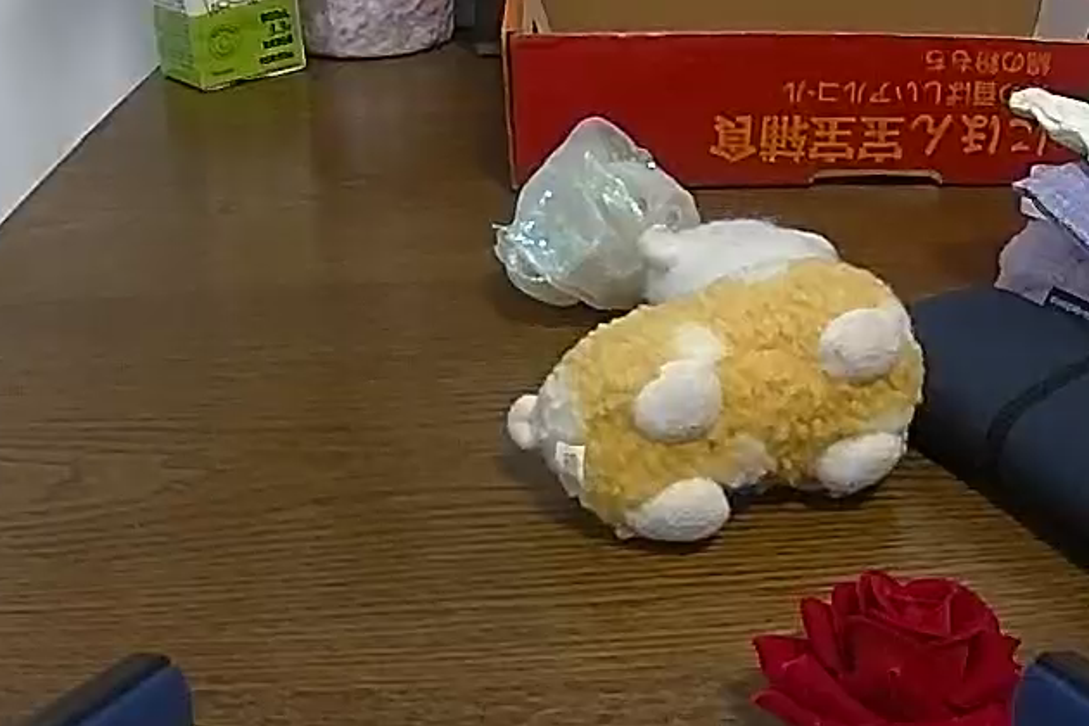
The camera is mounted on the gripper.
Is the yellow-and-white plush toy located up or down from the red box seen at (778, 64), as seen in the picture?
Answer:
Down
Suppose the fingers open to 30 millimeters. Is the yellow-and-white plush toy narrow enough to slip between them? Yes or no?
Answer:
No
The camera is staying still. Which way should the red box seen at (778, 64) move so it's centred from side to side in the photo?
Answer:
Left
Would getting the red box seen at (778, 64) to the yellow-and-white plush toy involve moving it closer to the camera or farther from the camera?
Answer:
Closer
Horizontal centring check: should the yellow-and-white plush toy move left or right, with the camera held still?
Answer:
Left
